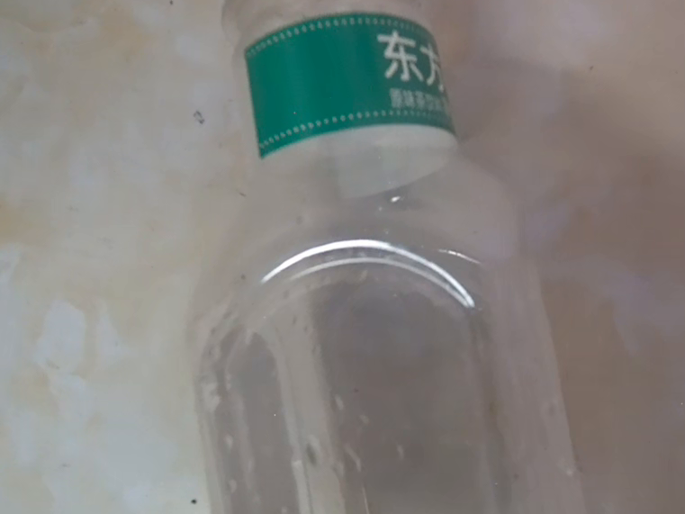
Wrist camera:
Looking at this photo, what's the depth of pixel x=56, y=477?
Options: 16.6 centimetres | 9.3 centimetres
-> 16.6 centimetres
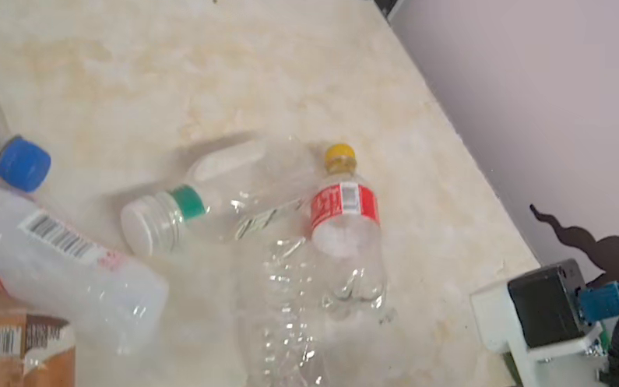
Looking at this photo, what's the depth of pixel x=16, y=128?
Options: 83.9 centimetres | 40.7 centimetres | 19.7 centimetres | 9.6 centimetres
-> 40.7 centimetres
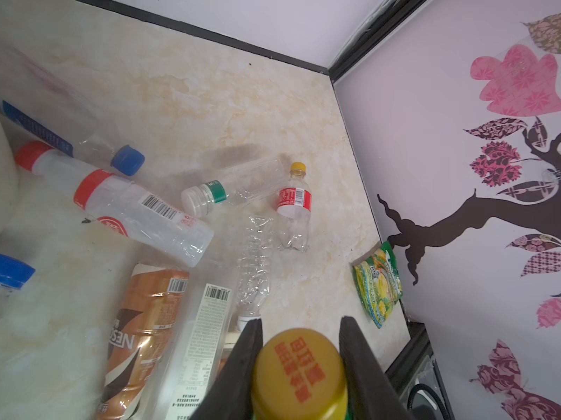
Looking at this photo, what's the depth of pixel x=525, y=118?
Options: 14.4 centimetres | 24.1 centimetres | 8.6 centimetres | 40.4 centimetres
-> 40.4 centimetres
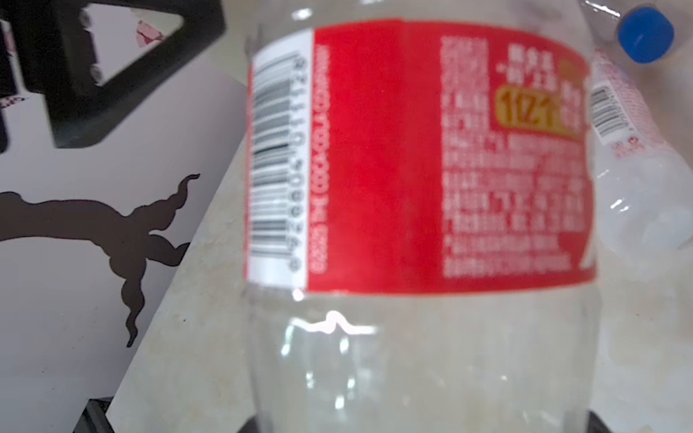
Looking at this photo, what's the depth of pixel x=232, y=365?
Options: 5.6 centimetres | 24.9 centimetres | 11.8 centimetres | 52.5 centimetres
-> 52.5 centimetres
